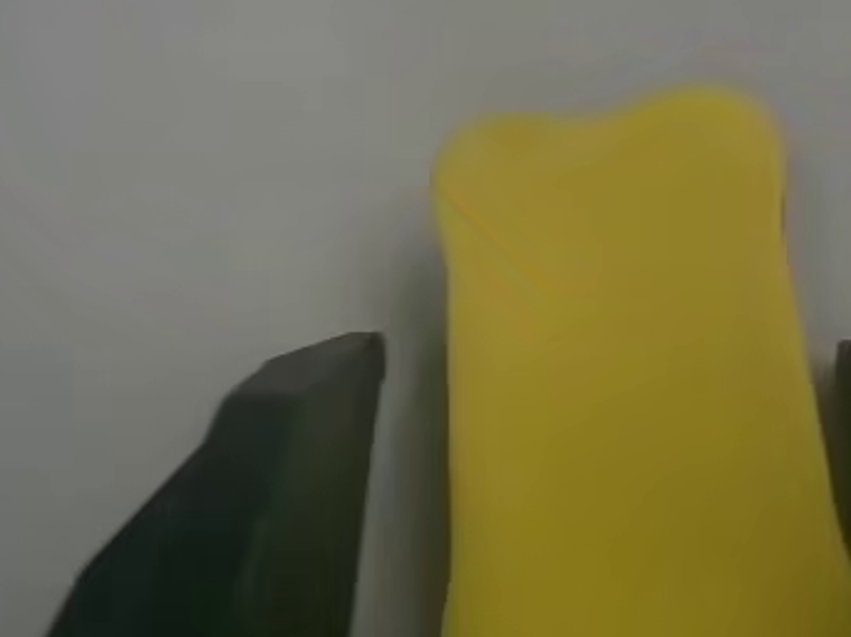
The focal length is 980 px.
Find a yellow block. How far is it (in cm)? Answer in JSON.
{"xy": [656, 613], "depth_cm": 8.2}
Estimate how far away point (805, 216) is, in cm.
10.9
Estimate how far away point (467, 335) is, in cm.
9.8
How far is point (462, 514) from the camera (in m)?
0.089
